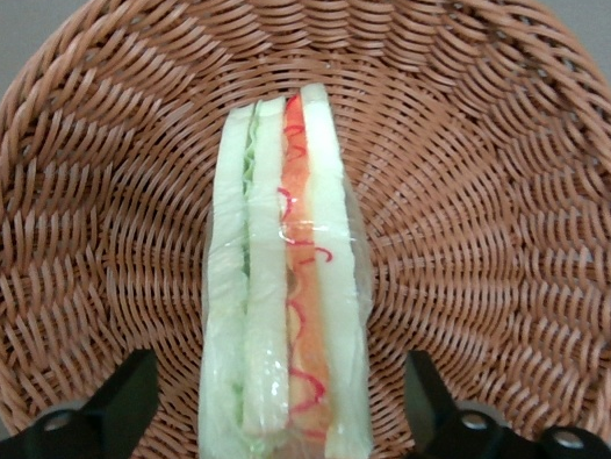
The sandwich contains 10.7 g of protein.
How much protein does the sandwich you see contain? The sandwich contains 10.7 g of protein.
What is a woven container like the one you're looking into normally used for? It is normally used for holding or carrying things such as food.
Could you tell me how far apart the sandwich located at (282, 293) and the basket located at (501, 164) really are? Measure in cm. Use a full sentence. A string stretched from the sandwich located at (282, 293) to the basket located at (501, 164) would measure 14.2cm.
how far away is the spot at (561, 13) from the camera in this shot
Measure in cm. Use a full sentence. Seen from the camera, the spot at (561, 13) lies at a depth of 22.1cm.
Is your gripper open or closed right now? My gripper is open, with its two jaws spread wide apart.
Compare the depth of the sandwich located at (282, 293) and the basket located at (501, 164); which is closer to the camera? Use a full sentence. The nearer to the camera, of the sandwich located at (282, 293) and the basket located at (501, 164), is the sandwich.
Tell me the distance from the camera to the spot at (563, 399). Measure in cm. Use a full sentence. From the lens, the spot at (563, 399) is about 20.5cm away.
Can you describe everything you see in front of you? I see a wrapped sandwich with white bread, some green filling and an orange-red filling, lying in a round brown wicker basket. The two dark jaws of my gripper show at the bottom of the view, one on each side of the sandwich. A plain grey surface is just visible past the basket's rim in the upper corners.
